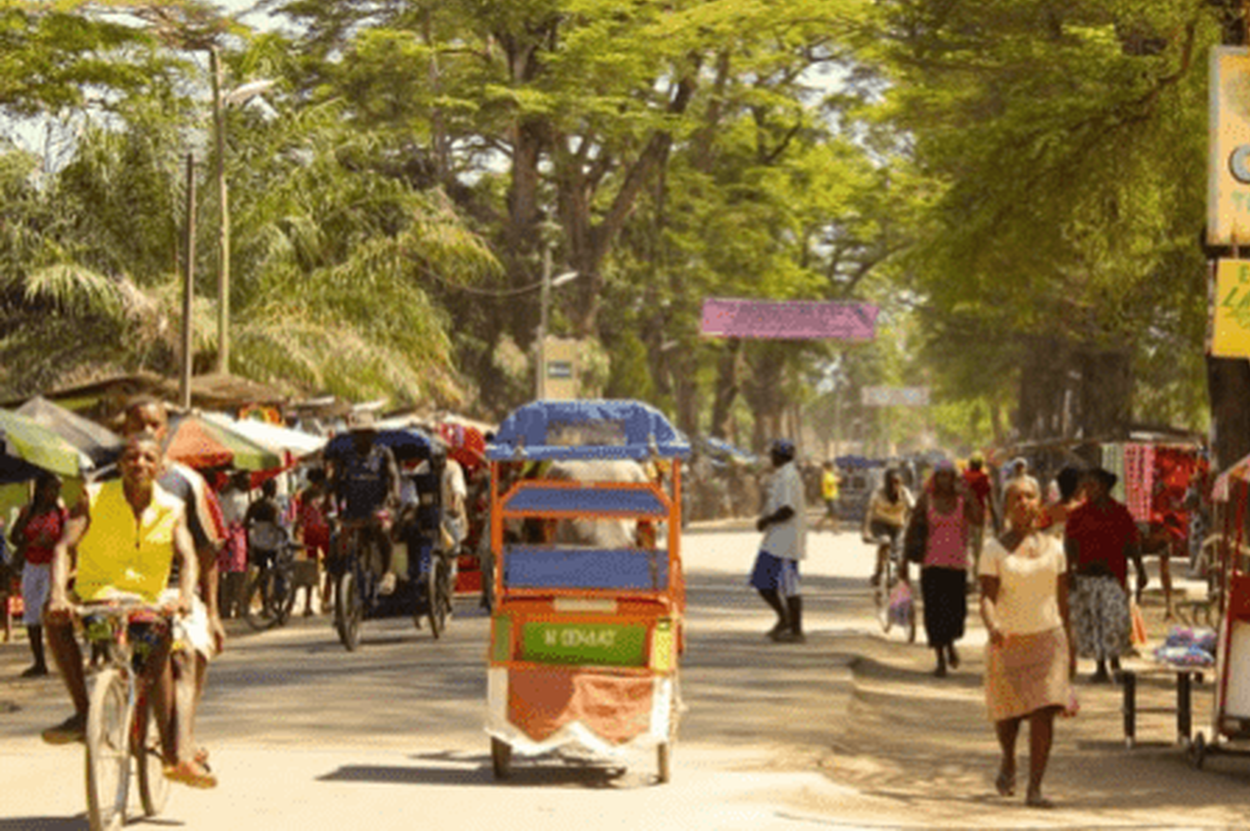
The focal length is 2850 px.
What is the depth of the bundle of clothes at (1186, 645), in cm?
1739.8
